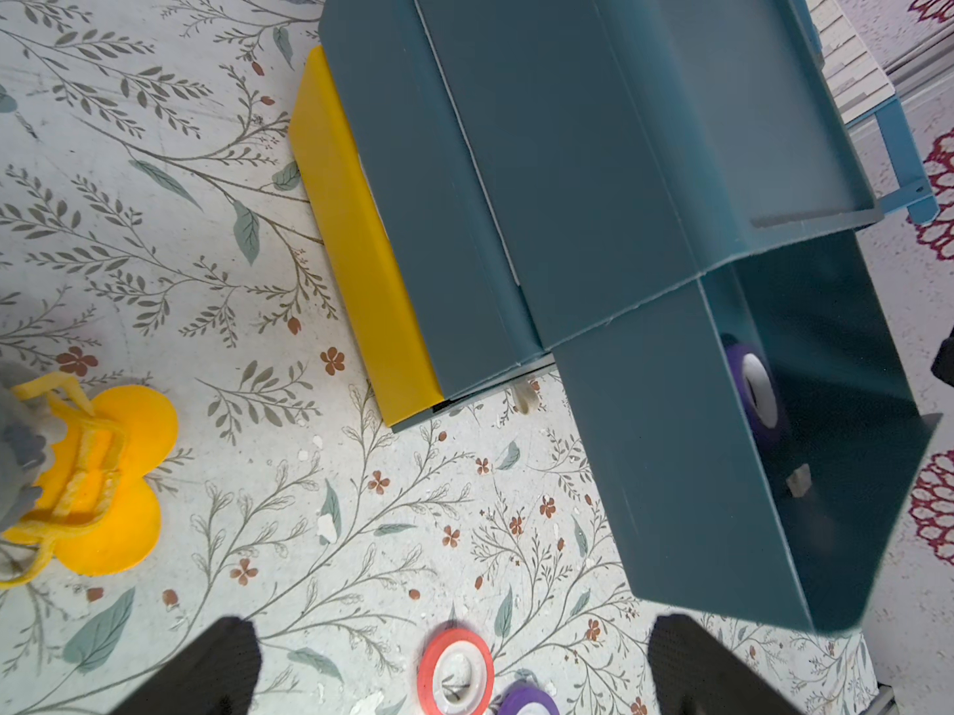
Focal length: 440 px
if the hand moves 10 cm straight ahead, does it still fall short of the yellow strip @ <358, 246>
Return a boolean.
true

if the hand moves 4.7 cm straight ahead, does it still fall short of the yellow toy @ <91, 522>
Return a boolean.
true

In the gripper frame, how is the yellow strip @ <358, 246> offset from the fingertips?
It's 2.4 in left, 1.6 in up and 7.8 in forward.

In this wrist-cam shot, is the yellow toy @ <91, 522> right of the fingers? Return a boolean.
false

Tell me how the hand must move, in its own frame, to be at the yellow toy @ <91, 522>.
The hand-frame displacement from the fingertips to the yellow toy @ <91, 522> is 6.5 in left, 1.9 in down and 3.4 in forward.

